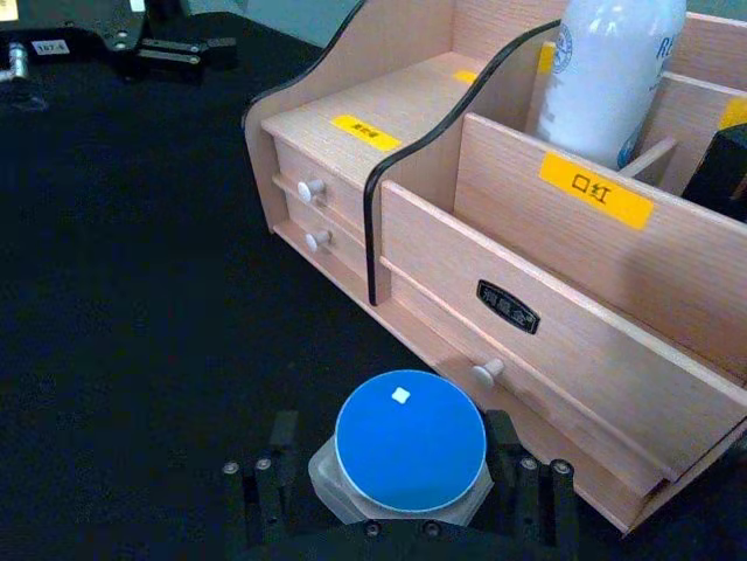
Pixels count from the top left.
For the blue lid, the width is 53 mm.
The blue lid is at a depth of 160 mm.
